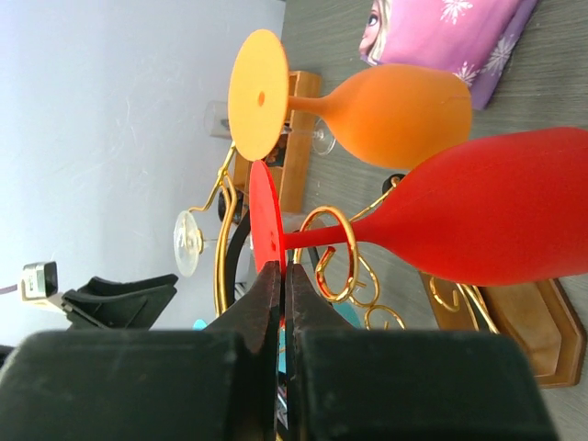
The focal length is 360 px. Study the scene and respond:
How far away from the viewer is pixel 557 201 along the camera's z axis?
0.451 ft

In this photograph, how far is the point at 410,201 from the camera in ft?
0.482

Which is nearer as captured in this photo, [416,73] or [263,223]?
[263,223]

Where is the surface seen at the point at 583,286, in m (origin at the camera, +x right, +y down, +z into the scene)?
(0.252, 0.053, 0.305)

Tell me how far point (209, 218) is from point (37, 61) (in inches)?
18.02

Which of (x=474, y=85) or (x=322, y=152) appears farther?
(x=322, y=152)

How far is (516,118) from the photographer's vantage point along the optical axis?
354mm

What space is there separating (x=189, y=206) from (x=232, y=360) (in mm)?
867

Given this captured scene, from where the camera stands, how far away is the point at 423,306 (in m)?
0.451

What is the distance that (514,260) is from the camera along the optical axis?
142 mm

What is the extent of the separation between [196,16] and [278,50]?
0.674 metres

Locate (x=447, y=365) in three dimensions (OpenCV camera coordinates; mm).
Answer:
(14, 13, 33)

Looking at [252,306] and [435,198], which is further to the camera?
[435,198]

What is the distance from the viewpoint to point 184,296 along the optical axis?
3.081ft

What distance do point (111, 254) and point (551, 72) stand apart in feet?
2.749

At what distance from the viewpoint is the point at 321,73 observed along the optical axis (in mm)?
652

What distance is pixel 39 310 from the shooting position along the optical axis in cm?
78.2

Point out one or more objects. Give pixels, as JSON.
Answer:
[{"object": "wine glass rack", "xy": [353, 253]}, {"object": "red wine glass", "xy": [496, 209]}]
